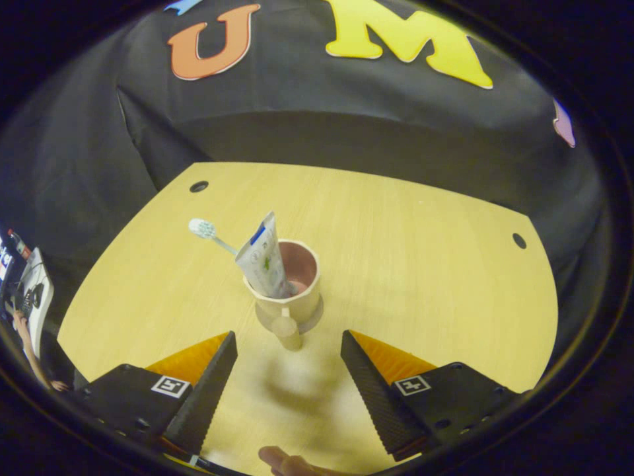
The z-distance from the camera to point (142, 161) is 21.4 inches.
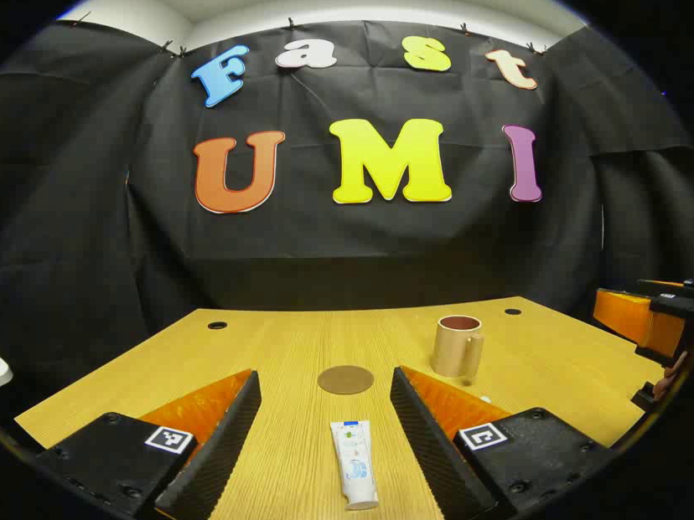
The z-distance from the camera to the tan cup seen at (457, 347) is 14.1 inches.
